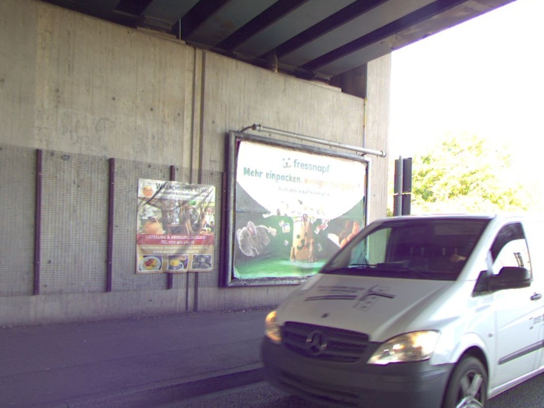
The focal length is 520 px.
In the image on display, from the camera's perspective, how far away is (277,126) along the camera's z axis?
33.9 ft

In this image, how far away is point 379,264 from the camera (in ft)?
16.4

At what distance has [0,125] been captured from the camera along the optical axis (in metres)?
7.22

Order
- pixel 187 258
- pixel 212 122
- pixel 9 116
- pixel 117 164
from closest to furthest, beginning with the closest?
pixel 9 116 < pixel 117 164 < pixel 187 258 < pixel 212 122

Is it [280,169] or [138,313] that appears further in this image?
[280,169]

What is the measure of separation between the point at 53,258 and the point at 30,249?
34 cm

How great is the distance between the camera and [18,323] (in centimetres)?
723

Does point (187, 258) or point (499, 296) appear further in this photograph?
point (187, 258)

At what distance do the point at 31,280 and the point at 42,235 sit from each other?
64 cm

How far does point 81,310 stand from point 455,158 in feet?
190

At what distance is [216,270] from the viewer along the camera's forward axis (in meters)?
9.33

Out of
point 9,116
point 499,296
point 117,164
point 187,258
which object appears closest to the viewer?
point 499,296

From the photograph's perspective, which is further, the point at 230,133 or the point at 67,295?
the point at 230,133

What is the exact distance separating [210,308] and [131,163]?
9.09ft

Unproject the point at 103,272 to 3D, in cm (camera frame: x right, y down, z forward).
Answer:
(-261, 102, 804)

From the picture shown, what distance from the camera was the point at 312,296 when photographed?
15.5 feet

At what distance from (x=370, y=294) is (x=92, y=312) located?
5097 millimetres

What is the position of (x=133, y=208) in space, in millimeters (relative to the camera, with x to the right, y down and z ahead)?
(-2213, 70, 8387)

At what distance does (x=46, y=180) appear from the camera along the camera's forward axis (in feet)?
24.8

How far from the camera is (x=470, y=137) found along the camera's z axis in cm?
6036

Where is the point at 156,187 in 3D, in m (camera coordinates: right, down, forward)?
(-1.91, -0.26, 8.65)

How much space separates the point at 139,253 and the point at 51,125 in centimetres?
226

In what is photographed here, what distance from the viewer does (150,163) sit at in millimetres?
8631
